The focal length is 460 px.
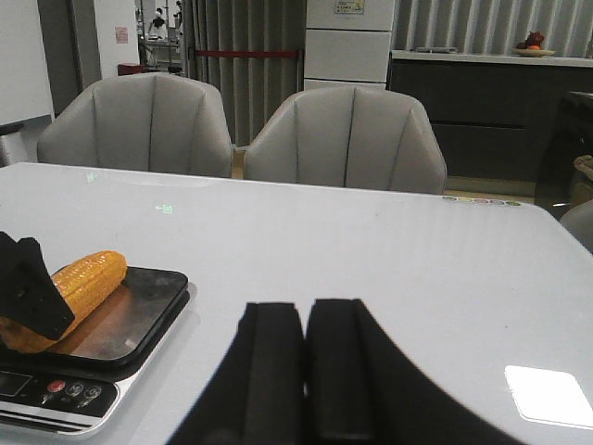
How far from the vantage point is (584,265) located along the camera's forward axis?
620 millimetres

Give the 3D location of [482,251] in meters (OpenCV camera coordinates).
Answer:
(0.267, 0.057, 0.649)

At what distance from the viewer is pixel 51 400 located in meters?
0.328

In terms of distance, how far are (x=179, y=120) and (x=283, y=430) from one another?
1203 millimetres

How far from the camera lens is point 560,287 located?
561 mm

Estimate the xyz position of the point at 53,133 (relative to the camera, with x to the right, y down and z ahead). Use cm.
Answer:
(-60.1, -19.6, 114.9)

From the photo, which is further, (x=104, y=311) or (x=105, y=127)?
(x=105, y=127)

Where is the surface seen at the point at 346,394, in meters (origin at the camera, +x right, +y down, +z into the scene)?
(0.010, 0.034, 0.086)

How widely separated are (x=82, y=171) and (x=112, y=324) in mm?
638

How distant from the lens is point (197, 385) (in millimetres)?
378

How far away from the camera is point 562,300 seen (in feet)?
1.748

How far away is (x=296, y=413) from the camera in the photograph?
0.080 metres

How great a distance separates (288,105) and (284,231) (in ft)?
1.880

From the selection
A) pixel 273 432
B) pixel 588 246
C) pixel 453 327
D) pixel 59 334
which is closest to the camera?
pixel 273 432

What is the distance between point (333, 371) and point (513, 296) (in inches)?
20.21

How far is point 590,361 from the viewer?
43.2cm

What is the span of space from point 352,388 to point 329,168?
111.6 cm

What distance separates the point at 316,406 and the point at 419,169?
3.364 ft

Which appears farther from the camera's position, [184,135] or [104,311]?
[184,135]

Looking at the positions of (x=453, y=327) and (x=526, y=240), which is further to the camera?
(x=526, y=240)

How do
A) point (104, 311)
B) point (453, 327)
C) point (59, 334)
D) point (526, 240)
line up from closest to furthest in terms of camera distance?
point (59, 334) → point (104, 311) → point (453, 327) → point (526, 240)

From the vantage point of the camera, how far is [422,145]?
1.059 m

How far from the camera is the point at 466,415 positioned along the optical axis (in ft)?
0.242
